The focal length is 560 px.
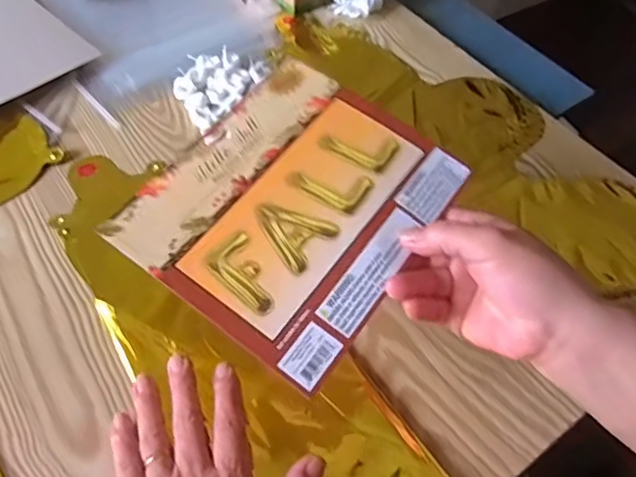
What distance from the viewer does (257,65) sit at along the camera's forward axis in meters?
0.57

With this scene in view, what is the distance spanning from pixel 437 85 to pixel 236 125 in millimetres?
278

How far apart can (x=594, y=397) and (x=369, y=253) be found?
14.6cm

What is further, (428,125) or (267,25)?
(267,25)

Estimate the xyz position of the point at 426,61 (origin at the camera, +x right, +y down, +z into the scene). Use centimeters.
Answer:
(11.7, -19.3, 60.6)

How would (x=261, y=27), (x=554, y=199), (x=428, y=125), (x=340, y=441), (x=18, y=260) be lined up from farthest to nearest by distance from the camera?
(x=261, y=27) → (x=428, y=125) → (x=554, y=199) → (x=18, y=260) → (x=340, y=441)

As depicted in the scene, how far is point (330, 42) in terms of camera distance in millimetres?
613

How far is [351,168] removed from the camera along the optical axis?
1.224 ft

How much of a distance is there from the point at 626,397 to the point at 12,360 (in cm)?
38.5

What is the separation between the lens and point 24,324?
1.327ft

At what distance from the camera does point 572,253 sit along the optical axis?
48.6 cm

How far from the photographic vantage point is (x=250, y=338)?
312 mm

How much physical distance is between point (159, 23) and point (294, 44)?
6.01 inches

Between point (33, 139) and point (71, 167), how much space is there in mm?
50

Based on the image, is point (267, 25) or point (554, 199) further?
point (267, 25)

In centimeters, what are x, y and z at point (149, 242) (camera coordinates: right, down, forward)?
(-10.1, 0.2, 33.5)

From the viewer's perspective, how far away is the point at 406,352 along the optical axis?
0.42 metres

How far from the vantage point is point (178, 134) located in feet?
1.69

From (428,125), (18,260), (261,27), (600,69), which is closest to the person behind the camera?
(18,260)

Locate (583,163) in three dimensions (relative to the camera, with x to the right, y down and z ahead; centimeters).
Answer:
(24.4, -7.1, 53.1)

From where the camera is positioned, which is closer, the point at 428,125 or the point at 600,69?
the point at 428,125

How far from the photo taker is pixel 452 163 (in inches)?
15.21

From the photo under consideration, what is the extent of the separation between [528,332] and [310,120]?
193 millimetres
